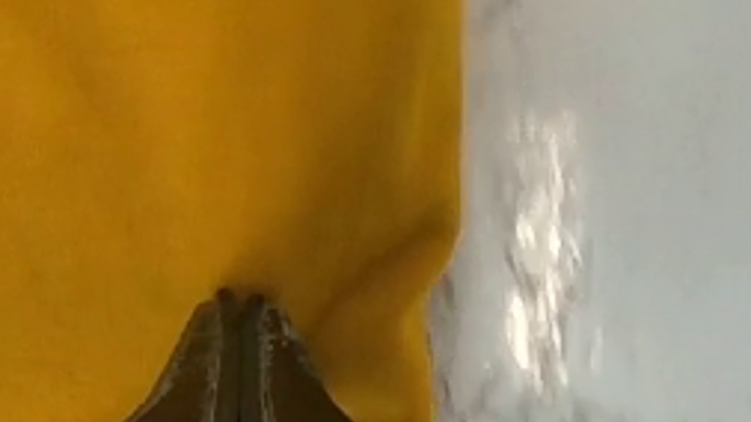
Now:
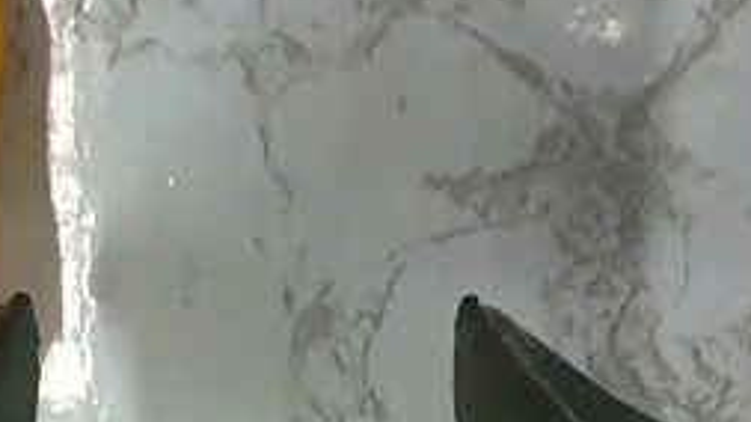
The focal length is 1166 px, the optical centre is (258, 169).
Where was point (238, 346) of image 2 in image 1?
out of view
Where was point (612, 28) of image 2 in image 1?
out of view
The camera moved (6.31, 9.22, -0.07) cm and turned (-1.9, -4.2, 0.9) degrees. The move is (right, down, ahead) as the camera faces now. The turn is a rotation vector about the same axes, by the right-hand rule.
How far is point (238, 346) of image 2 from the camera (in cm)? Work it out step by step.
Same point in image 1: out of view, so can't triangulate
Depth ≈ 16.7 cm
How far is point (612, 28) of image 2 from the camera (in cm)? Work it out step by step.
Same point in image 1: out of view, so can't triangulate
Depth ≈ 15.2 cm
